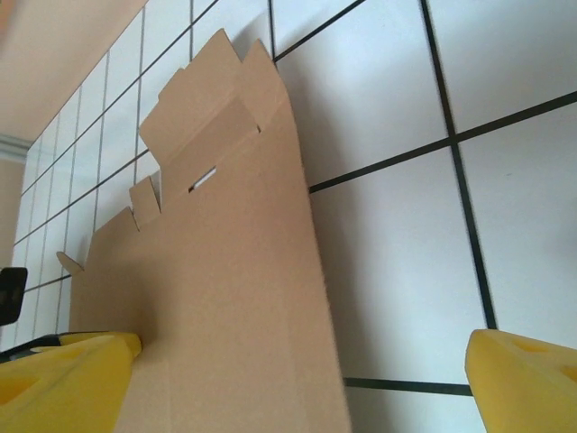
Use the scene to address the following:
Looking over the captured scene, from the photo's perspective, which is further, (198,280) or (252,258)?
(198,280)

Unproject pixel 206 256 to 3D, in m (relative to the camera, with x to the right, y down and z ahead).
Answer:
(-0.058, 0.026, 0.254)

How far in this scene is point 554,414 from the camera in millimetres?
64

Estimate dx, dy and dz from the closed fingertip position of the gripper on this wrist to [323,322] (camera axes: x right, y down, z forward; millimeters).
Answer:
(15, 15, 78)

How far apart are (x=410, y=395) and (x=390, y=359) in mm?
16

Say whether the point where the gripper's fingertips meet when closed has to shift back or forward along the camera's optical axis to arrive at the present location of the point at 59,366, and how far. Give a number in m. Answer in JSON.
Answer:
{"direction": "back", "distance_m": 0.020}

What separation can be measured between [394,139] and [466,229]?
0.06m

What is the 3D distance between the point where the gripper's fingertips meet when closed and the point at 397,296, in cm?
8.1

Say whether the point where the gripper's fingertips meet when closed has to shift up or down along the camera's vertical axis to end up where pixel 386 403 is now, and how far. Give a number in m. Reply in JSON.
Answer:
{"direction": "down", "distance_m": 0.045}

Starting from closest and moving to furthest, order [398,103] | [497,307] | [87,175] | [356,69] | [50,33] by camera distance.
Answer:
[497,307]
[398,103]
[356,69]
[87,175]
[50,33]

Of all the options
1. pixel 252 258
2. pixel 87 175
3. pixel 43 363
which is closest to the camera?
pixel 43 363

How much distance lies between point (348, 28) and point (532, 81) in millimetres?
105

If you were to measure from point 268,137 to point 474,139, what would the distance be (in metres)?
0.12

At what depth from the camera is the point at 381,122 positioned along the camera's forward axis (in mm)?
178

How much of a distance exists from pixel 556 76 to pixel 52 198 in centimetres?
63.4

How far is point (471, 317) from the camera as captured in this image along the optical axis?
0.14 m

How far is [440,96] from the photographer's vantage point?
16.0 centimetres

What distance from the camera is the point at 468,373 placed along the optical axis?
0.09 m

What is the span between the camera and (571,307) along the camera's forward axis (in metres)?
0.12

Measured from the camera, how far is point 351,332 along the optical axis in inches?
6.74

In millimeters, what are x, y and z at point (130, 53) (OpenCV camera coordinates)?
(-191, -201, 427)

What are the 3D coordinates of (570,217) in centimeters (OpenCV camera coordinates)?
(9.7, -0.1, 12.2)

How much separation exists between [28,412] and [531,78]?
0.593 feet

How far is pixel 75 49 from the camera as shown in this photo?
20.51 inches

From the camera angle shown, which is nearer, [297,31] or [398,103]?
[398,103]

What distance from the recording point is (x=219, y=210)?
25.2cm

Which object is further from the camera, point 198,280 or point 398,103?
point 198,280
